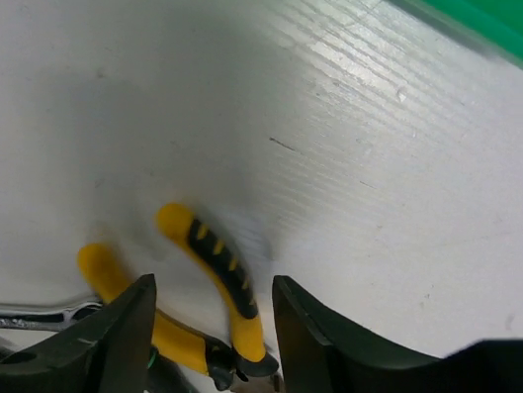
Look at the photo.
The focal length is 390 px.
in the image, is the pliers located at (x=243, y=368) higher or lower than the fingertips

Lower.

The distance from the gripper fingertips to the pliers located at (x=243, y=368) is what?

5.1 centimeters.

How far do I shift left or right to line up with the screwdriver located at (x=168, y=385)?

Left by 2.1 centimeters.

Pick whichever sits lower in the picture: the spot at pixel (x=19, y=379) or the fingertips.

The spot at pixel (x=19, y=379).

